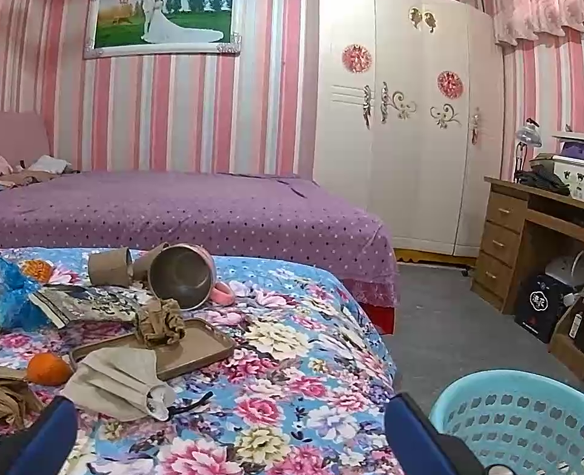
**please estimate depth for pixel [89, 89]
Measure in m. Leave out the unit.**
2.68

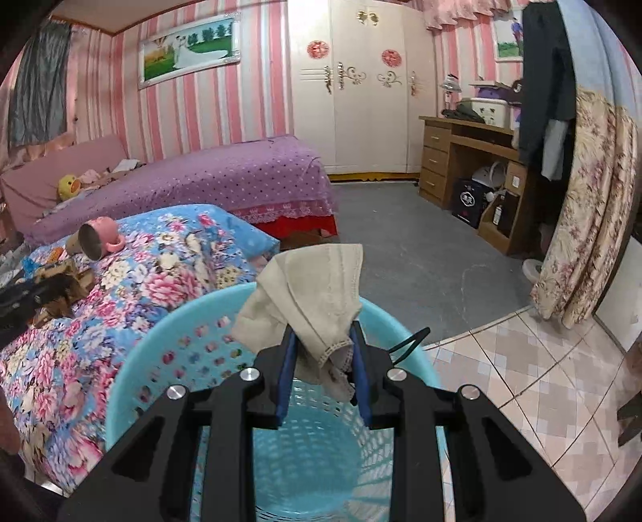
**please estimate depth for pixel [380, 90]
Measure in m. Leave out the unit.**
1.98

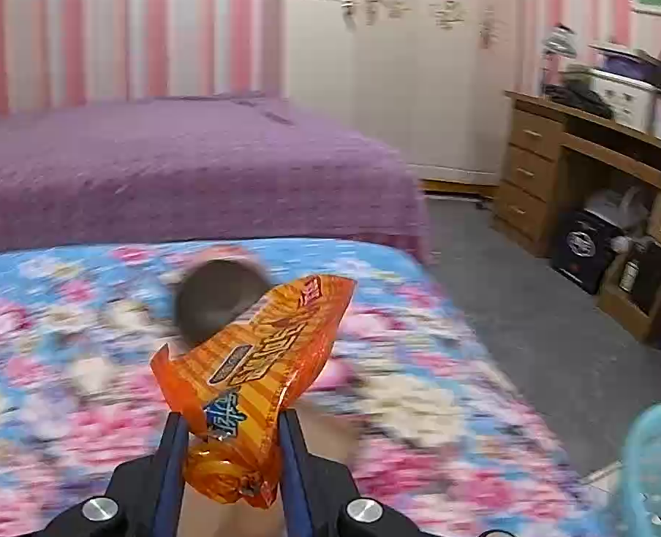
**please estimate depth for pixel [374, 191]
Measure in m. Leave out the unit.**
1.07

